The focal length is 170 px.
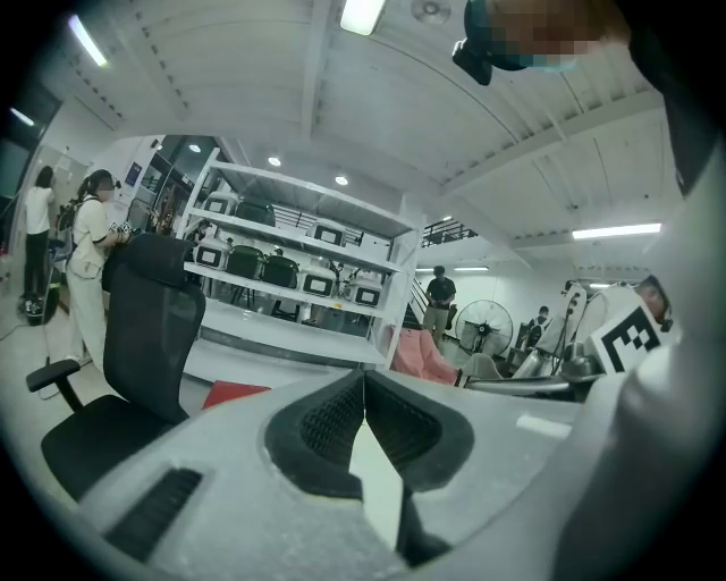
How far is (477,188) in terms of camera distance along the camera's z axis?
2.00 metres

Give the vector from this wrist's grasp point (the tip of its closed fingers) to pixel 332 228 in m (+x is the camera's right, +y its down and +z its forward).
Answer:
(-0.271, -0.558, 1.326)

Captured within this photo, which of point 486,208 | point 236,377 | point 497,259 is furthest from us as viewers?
point 497,259

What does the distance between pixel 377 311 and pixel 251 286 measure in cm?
101.1

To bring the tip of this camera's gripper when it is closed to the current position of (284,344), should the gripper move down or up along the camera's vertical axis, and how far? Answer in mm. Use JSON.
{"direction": "down", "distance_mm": 404}

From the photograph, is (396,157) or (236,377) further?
(396,157)

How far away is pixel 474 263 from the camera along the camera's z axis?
187.50 inches

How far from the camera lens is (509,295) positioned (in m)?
3.63

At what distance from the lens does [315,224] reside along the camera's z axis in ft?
4.52

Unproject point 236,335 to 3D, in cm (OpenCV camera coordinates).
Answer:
(-95.5, 36.9, 109.7)

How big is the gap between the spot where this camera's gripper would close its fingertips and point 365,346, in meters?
1.75

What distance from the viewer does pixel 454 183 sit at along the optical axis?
1959mm

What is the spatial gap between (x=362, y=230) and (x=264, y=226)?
3.622ft

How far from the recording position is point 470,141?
132.6 cm

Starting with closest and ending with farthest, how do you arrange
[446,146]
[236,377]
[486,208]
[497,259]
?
[236,377] < [446,146] < [486,208] < [497,259]

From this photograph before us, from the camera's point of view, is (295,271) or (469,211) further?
(469,211)

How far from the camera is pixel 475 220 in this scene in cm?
250.1

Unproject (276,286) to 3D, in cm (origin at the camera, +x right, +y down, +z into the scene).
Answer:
(-70.6, 0.0, 130.5)

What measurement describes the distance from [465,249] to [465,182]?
3.11 metres

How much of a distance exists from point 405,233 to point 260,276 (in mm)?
1471

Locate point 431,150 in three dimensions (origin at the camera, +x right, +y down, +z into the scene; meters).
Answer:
(0.821, -1.641, 1.662)

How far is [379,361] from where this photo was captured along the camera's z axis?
1.50 m

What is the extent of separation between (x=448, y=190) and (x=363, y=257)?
175.8cm

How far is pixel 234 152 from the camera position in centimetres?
419.9

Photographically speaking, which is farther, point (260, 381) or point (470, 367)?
point (470, 367)

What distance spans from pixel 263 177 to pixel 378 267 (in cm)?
128.6

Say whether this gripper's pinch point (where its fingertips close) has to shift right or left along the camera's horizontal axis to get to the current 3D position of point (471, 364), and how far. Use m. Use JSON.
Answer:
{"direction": "right", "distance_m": 1.217}
